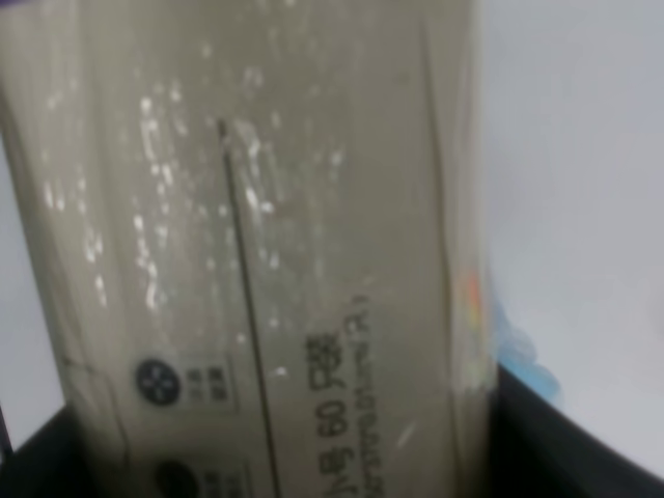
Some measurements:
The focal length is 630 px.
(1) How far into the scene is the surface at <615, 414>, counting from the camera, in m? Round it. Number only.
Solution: 0.35
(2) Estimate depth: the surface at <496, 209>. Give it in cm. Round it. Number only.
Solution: 38
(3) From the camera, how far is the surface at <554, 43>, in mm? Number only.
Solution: 414
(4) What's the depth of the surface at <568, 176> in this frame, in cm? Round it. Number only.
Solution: 39
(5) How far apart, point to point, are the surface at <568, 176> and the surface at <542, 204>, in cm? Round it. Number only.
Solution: 3
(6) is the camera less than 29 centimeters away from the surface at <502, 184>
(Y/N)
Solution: N.
